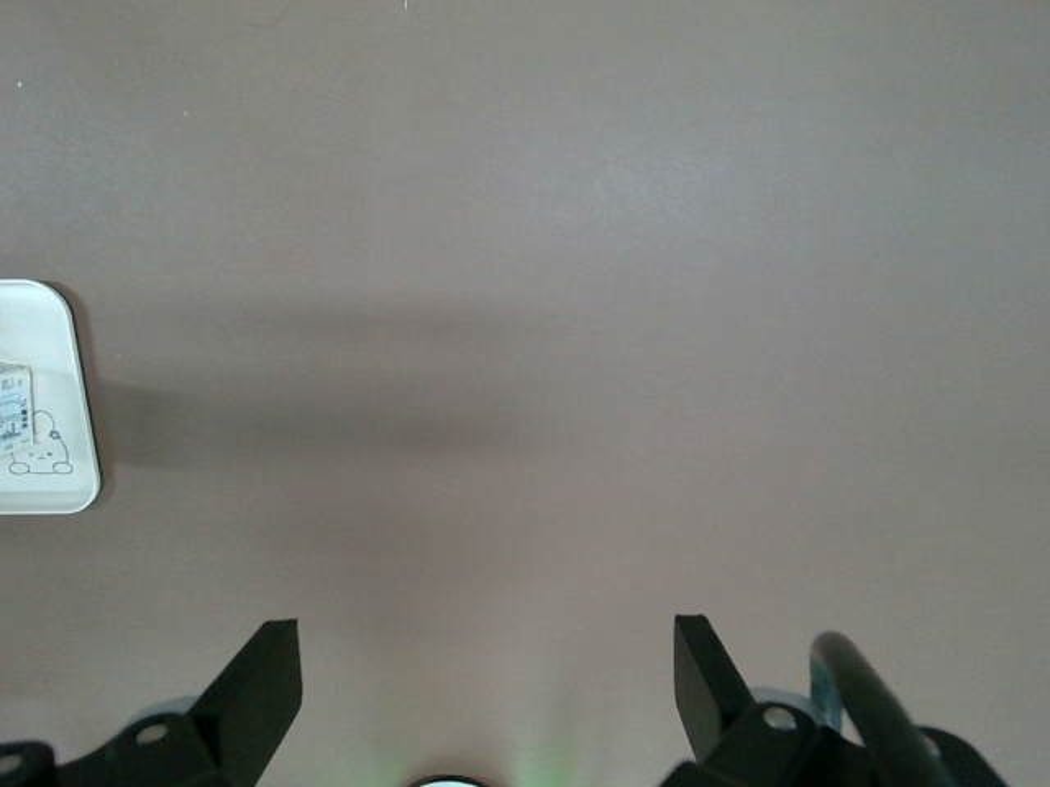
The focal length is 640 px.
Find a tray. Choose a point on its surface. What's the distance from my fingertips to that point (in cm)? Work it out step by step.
Where the fingertips would meet: pixel (487, 627), depth ≈ 16.4 cm
Tray: pixel (41, 328), depth ≈ 56.1 cm
Forward = object depth - fingertip depth = 56.1 - 16.4 = 39.7 cm
Right of the fingertips ≈ -42.4 cm
Down from the fingertips ≈ -12.0 cm
Distance = √(forward² + right² + down²) = √(39.7² + (-42.4)² + (-12.0)²) = 59.3 cm
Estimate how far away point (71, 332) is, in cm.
56.2
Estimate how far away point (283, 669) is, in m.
0.138
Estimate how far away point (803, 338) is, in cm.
56.6
